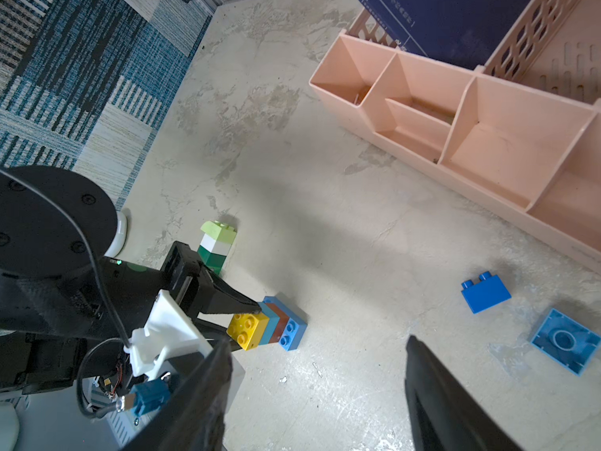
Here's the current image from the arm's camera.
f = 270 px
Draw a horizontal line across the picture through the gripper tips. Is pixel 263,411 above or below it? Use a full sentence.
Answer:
Pixel 263,411 appears below the gripper tips in the picture.
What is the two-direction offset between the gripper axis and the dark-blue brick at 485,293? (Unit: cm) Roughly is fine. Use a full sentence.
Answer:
The in-plane displacement from the gripper axis to the dark-blue brick at 485,293 amounts to 14 cm right and 7 cm down.
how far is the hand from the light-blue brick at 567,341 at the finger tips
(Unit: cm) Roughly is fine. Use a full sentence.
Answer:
Right now, the light-blue brick at 567,341 is 22 cm from the gripper tips.
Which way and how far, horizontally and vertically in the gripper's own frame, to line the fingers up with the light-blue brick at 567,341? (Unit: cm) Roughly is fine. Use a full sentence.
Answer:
To center the light-blue brick at 567,341 on the tool axis, the gripper moves 19 cm right and 8 cm down.
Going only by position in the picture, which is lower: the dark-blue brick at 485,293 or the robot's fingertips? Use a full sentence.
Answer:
The robot's fingertips are lower in the picture.
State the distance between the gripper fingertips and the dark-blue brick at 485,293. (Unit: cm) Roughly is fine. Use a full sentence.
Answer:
From the end effector fingertips to the dark-blue brick at 485,293 it is 19 cm.
